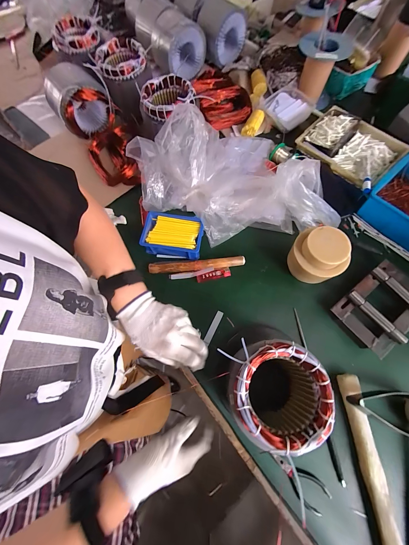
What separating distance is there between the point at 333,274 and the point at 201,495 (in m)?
1.368

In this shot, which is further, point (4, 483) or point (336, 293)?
point (336, 293)

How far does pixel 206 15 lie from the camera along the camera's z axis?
0.789 metres

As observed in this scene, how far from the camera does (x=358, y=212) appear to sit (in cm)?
61.9

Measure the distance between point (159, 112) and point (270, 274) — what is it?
1.624ft

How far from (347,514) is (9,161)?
2.396 feet

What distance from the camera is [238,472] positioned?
1.088 metres

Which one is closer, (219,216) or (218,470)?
(219,216)

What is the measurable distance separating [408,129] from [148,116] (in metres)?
0.722

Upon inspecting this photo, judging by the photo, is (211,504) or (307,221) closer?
(307,221)

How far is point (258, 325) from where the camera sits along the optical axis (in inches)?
20.74

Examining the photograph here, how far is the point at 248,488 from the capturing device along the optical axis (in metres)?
1.068

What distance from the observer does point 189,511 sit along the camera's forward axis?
111.3 centimetres

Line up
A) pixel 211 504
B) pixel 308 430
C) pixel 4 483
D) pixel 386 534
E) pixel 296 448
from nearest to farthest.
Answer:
pixel 4 483 → pixel 296 448 → pixel 308 430 → pixel 386 534 → pixel 211 504

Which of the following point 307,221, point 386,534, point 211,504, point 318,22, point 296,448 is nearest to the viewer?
point 296,448

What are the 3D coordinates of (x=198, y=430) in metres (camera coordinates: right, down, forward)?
(-0.009, 0.259, 0.368)

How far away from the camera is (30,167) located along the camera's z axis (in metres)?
0.248

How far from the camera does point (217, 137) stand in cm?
60.2

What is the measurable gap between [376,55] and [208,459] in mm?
1849

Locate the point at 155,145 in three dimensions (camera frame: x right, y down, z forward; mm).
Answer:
(-122, -313, 555)

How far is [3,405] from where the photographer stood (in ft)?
0.543

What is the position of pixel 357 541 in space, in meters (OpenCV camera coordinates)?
(0.263, 0.464, 0.387)

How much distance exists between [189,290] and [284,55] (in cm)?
86.0
